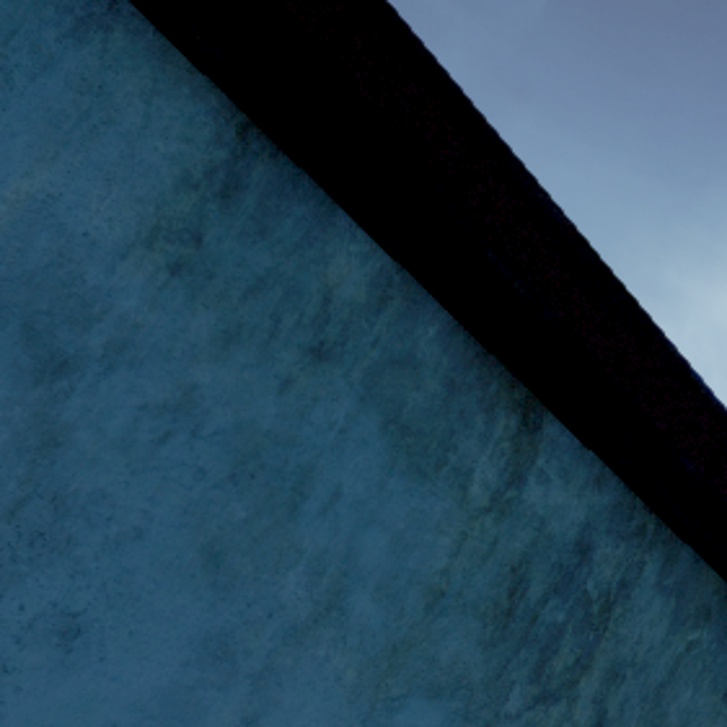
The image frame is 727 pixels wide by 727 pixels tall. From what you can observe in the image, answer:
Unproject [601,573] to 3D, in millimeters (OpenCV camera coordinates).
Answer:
(541, 479, 1818)

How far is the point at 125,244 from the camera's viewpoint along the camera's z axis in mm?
1301

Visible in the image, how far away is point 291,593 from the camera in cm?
143

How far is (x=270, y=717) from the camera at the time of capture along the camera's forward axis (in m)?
1.40

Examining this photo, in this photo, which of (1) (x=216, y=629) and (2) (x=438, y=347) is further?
(2) (x=438, y=347)

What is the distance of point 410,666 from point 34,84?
1153mm

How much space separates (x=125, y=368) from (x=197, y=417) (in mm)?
137

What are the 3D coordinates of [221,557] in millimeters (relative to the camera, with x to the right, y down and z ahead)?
(-240, 332, 1361)

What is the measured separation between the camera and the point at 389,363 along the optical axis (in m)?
1.54

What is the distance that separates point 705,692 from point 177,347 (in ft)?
5.30

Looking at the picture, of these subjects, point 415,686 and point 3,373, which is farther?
point 415,686

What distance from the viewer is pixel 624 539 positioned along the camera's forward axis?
185 cm

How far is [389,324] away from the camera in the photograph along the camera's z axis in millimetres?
1536

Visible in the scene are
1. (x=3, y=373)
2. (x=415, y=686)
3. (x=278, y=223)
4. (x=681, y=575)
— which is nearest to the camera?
(x=3, y=373)

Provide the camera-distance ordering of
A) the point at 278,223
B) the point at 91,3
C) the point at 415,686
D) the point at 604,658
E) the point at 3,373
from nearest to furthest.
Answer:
the point at 3,373 → the point at 91,3 → the point at 278,223 → the point at 415,686 → the point at 604,658

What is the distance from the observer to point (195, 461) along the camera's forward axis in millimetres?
1343

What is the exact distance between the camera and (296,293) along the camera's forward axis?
1443 mm

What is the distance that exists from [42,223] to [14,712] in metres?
0.73

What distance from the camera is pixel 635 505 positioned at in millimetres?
1869

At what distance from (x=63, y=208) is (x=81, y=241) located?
50mm

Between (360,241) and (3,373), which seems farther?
(360,241)

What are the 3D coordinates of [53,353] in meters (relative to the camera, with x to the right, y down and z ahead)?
(-0.45, -0.01, 1.24)

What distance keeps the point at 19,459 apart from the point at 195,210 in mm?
466
